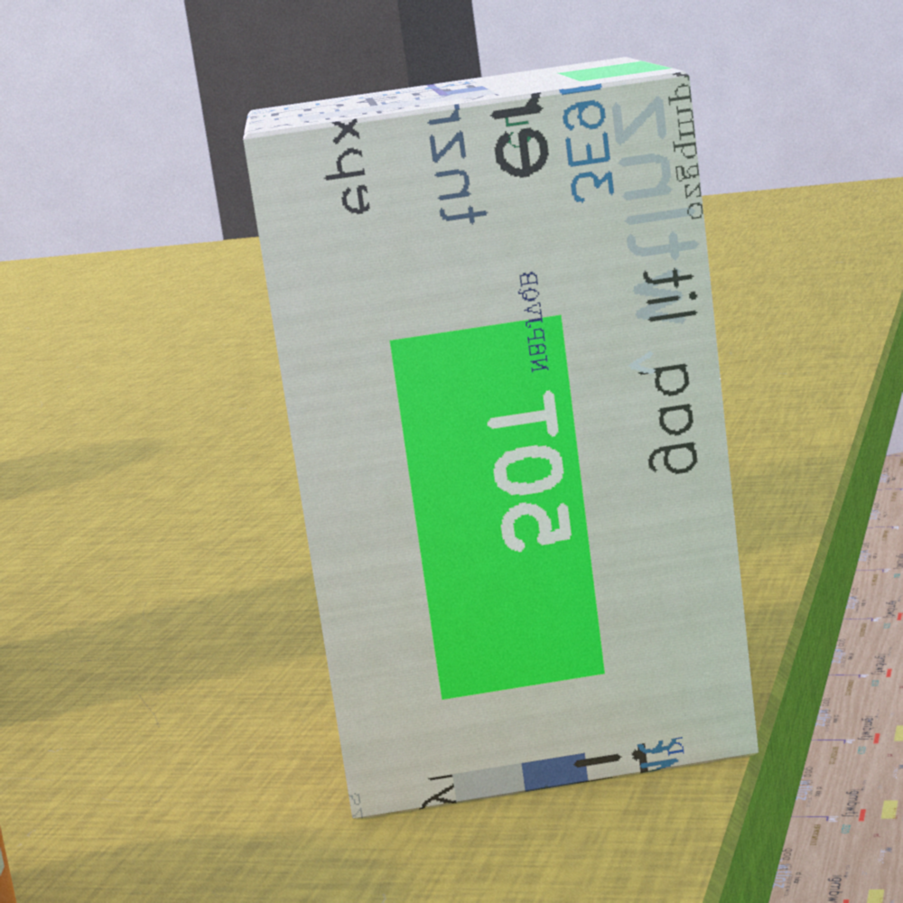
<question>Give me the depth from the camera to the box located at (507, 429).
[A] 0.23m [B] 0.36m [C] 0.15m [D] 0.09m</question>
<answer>[B] 0.36m</answer>
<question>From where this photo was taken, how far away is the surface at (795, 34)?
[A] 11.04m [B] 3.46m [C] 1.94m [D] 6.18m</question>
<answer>[B] 3.46m</answer>
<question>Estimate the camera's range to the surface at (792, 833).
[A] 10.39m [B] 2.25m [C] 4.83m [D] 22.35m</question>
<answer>[B] 2.25m</answer>
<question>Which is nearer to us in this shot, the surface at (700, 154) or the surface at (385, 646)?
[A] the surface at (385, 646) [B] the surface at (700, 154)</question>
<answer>[A] the surface at (385, 646)</answer>
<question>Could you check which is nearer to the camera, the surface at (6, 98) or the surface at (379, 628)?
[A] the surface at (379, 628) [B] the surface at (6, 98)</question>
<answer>[A] the surface at (379, 628)</answer>
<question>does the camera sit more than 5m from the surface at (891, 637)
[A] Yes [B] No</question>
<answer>[B] No</answer>
